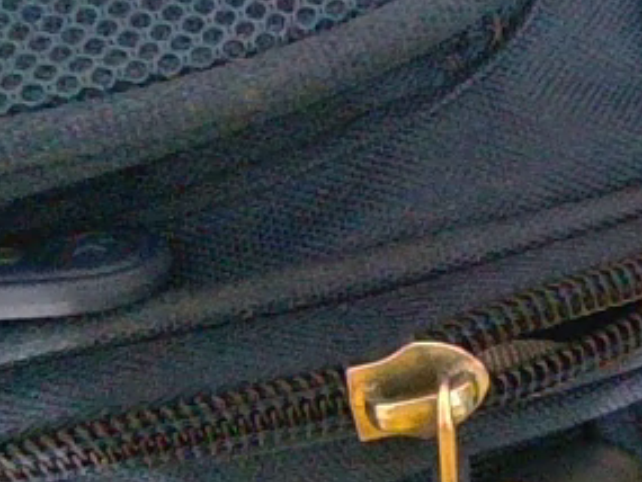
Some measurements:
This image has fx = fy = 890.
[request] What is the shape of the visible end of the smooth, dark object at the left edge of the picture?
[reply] Rounded
[request] Could you work out the distance between the spot at (507, 30) and the zip near (203, 426)?
[reply] 60mm
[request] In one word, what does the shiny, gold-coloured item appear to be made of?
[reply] Metal
[request] How far off is the spot at (262, 469) from whoever took this picture?
[reply] 107mm
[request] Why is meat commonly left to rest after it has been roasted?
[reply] Resting allows the juices to settle within the meat, so that less is lost when it is carved.
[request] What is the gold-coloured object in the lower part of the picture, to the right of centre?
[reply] A zip slider
[request] how far away is the zip near (203, 426) from the camera in this shot
[reply] 104mm
[request] Quick one: depth of the spot at (284, 375)?
[reply] 105mm
